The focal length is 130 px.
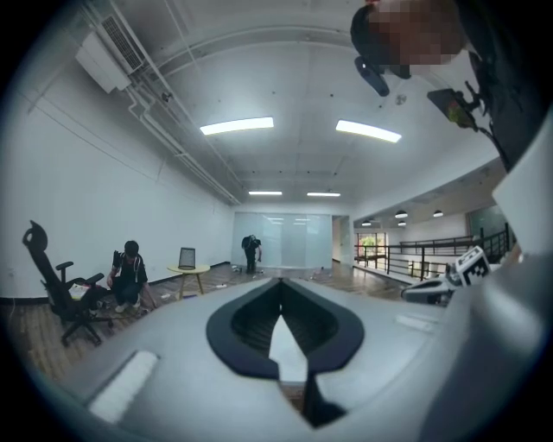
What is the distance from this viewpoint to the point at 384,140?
7.826ft

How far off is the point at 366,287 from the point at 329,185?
386.6 cm

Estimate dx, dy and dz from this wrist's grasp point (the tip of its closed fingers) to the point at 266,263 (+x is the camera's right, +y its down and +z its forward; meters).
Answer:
(-0.441, 1.759, 4.767)

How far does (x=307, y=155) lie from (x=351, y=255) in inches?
162.58

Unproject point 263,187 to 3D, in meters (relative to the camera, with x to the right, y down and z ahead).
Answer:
(-0.577, -1.224, 5.384)

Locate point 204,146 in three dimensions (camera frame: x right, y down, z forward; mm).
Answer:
(-1877, -1810, 2863)

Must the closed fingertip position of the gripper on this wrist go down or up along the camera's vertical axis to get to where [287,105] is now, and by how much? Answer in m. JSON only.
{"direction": "up", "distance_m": 2.103}

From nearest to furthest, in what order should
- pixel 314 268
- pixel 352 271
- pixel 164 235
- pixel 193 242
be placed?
1. pixel 164 235
2. pixel 193 242
3. pixel 352 271
4. pixel 314 268

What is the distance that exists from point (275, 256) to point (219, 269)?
2.098 meters

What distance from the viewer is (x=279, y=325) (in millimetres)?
463

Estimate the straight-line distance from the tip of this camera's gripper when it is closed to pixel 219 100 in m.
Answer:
2.904

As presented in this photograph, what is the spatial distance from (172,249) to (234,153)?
9.632ft

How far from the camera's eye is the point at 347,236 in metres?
5.096

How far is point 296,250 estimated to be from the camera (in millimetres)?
4933

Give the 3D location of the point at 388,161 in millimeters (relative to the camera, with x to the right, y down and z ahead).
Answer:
(3123, -1560, 2895)

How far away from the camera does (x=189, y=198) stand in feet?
9.617

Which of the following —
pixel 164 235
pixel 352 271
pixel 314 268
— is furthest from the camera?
pixel 314 268

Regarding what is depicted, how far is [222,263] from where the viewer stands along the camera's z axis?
4.508 m

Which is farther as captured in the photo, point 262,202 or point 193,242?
point 262,202

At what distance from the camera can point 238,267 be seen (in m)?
4.351

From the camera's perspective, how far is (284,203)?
5.306 m

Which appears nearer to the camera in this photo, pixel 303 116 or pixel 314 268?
pixel 303 116

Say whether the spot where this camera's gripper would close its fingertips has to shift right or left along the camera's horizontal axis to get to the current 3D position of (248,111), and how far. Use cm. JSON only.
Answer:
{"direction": "left", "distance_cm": 57.4}

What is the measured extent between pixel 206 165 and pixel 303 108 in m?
2.907

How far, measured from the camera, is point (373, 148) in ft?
9.018

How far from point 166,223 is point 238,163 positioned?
2.705 metres

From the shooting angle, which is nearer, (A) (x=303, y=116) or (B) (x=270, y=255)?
(A) (x=303, y=116)
